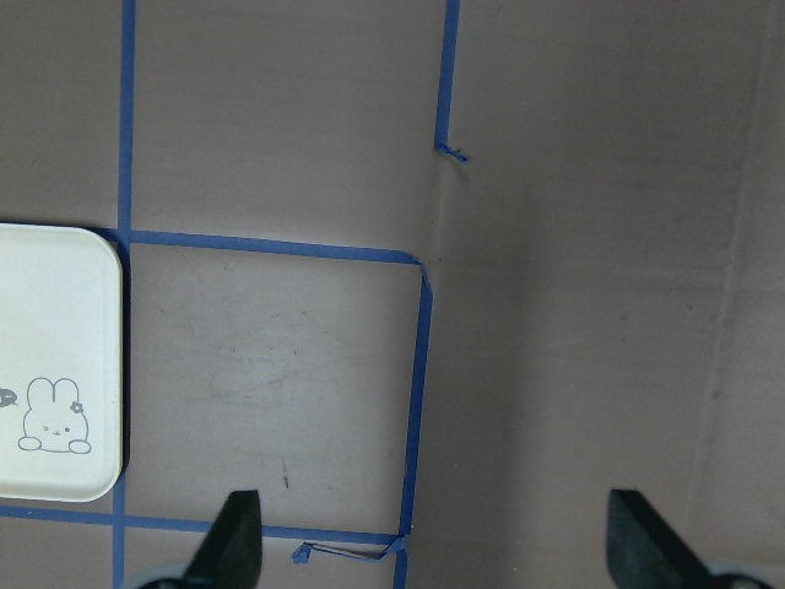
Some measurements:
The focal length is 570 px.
wrist-cam TCP alignment to the cream plastic tray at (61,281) (centimetres):
left: 27.8, up: 3.7
